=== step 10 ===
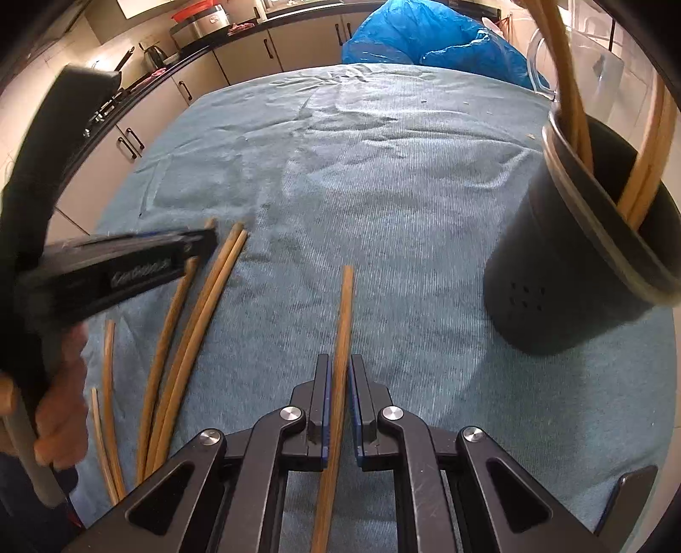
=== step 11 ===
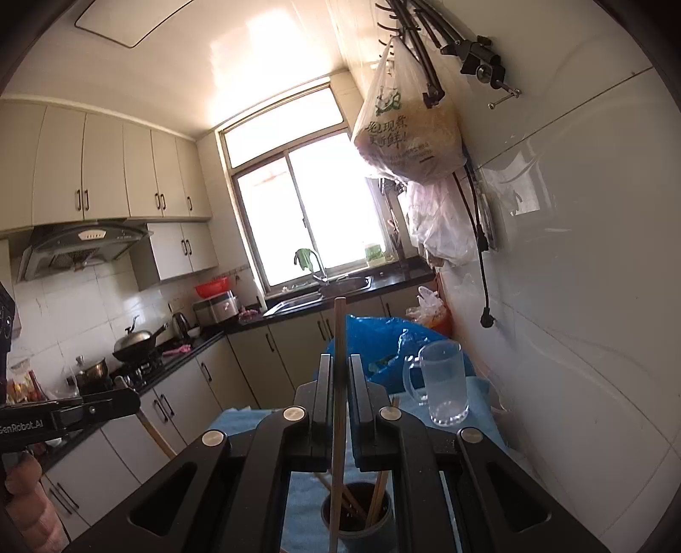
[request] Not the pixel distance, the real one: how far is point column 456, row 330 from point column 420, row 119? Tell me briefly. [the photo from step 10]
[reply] 203 millimetres
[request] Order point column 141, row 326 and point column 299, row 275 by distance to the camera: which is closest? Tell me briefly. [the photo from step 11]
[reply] Point column 141, row 326 is in front.
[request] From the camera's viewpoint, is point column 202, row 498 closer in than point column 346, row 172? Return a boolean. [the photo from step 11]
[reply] True
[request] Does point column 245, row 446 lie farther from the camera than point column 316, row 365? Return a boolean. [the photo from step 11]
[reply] False
